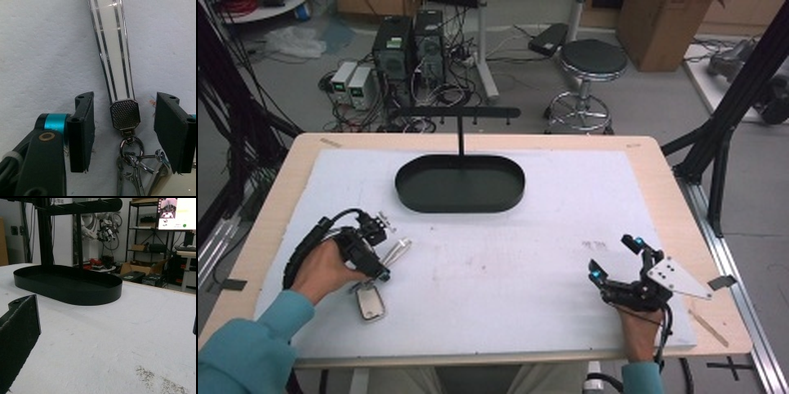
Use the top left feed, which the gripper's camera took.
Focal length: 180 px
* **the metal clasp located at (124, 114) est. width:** 1.6 cm
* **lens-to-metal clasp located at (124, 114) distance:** 10.3 cm
